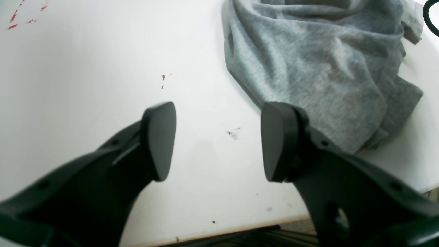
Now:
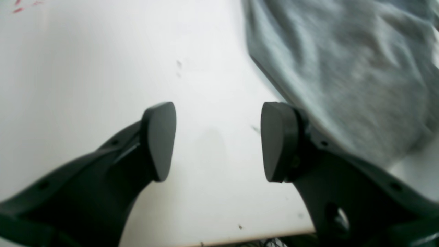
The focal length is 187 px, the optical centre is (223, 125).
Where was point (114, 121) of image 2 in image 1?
[101, 128]
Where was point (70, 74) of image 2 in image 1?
[62, 85]
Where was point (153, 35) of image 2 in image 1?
[142, 52]
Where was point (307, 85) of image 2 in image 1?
[277, 95]
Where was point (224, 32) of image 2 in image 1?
[206, 49]
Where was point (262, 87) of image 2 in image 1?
[239, 98]
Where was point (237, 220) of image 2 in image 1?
[215, 216]
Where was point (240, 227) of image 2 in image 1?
[213, 221]
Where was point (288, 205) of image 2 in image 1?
[259, 200]
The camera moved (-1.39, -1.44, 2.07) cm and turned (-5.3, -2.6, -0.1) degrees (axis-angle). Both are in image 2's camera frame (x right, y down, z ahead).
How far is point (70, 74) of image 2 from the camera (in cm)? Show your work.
In image 1: (62, 85)
Lens distortion: small
With the camera's turn undone = (62, 85) rotated by (5.3, 2.6, 0.1) degrees = (73, 68)
Shift in y = 68 - 74 = -6 px, too small to triangulate
Depth by eye ~ 24.7 cm
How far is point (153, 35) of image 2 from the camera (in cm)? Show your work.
In image 1: (142, 52)
Lens distortion: small
With the camera's turn undone = (142, 52) rotated by (5.3, 2.6, 0.1) degrees = (149, 33)
Shift in x = 149 - 153 = -4 px, too small to triangulate
Depth by eye ~ 26.0 cm
